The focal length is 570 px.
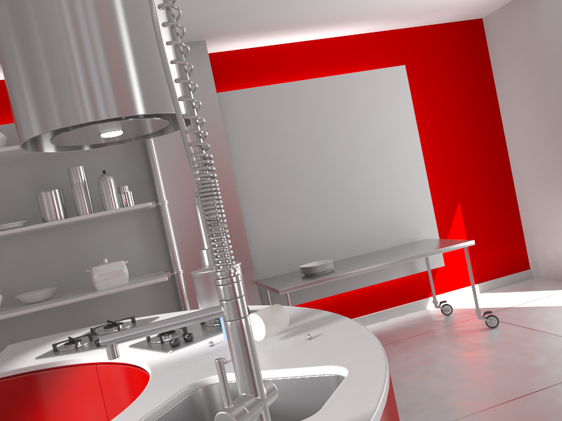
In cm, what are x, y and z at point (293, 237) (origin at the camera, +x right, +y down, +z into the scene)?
(10, 22, 464)

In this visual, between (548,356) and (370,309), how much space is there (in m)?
1.87

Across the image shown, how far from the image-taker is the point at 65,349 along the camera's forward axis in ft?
7.00

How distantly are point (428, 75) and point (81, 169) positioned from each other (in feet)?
10.8

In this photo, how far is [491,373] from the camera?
3.36 m

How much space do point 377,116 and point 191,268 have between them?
2.02 m

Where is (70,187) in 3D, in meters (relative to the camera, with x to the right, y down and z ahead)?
(-1.55, -0.17, 4.21)

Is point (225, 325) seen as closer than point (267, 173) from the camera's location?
Yes

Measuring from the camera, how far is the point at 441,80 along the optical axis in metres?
5.38

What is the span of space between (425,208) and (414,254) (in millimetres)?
947

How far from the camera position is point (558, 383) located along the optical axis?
302 centimetres

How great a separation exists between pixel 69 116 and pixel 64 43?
0.23m

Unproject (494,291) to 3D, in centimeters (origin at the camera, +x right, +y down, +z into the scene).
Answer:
(203, 77, 536)

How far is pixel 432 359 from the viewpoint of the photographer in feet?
12.6

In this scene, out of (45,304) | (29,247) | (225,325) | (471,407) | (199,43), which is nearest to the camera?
(225,325)

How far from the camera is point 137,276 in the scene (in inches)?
170

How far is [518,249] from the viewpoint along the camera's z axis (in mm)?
5552

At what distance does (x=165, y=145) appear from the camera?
4330mm

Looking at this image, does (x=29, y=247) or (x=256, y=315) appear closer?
(x=256, y=315)

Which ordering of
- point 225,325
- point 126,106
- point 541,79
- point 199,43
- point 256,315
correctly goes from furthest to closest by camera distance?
point 541,79
point 199,43
point 126,106
point 256,315
point 225,325

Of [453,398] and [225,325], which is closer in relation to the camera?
[225,325]

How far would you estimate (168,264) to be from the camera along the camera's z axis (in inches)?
172

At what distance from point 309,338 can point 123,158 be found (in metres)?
3.11
